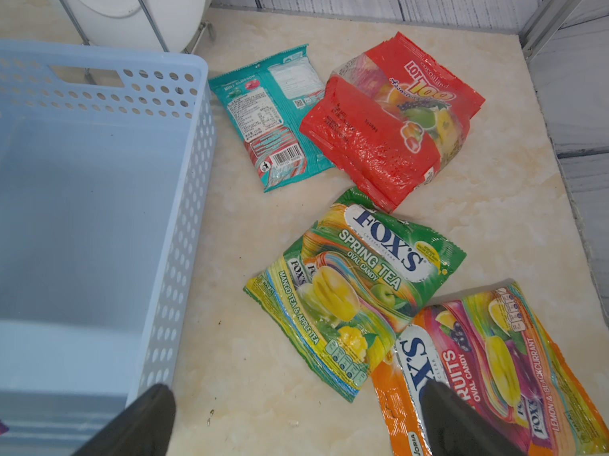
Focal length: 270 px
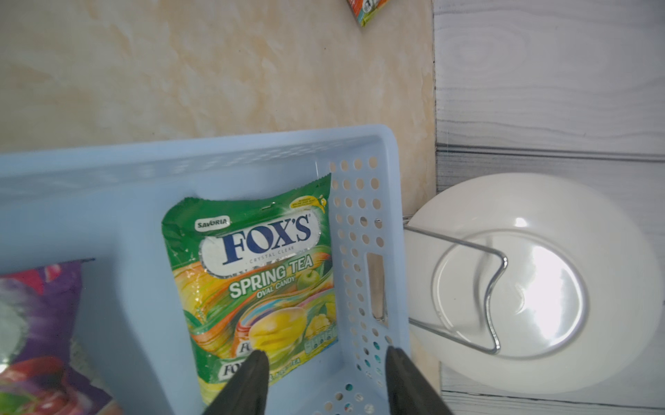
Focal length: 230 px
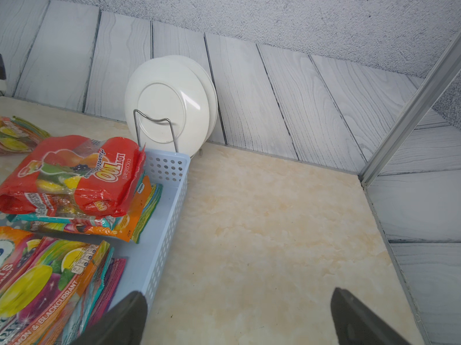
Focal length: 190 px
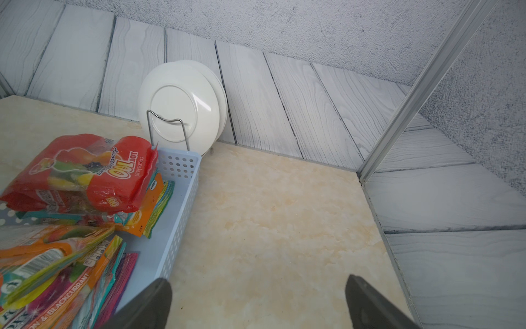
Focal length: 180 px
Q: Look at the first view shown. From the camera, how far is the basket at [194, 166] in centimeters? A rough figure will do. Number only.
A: 23
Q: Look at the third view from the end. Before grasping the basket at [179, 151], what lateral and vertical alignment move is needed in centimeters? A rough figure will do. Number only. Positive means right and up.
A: -6, +7
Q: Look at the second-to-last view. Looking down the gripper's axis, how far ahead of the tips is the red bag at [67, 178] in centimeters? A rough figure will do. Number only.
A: 17
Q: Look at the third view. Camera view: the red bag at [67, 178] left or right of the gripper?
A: left
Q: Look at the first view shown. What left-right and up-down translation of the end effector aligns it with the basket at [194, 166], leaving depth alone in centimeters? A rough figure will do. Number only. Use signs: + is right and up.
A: -9, +3
